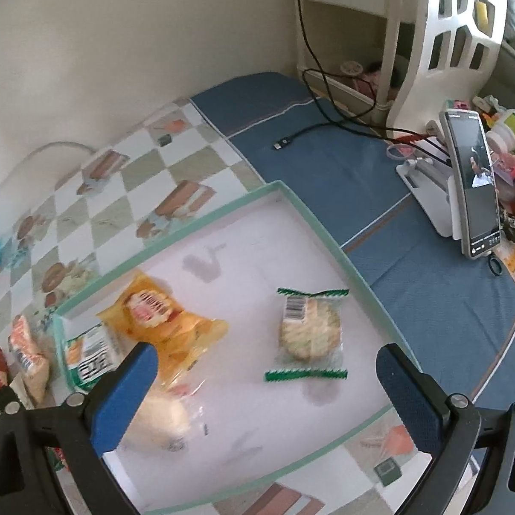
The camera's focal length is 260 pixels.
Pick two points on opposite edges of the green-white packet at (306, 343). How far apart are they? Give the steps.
Physical size ~ 6.9 cm
Edges: (306, 377), (307, 293)
Apparent size = sqrt((307 - 306)**2 + (377 - 293)**2) = 84 px
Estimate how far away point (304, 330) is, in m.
0.198
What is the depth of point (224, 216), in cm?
25.5
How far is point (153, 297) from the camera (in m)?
0.200
